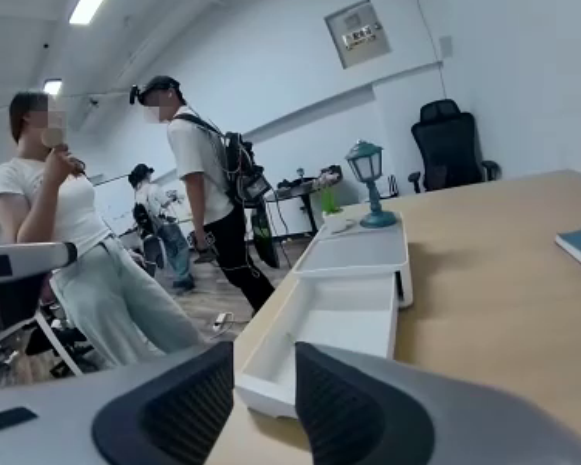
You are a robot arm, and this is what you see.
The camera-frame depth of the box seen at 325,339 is 0.347 m.
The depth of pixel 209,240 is 1.153 m.
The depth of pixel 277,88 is 2.231 m.
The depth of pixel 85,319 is 0.581 m.
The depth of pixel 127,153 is 3.672 m.
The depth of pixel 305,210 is 2.708 m.
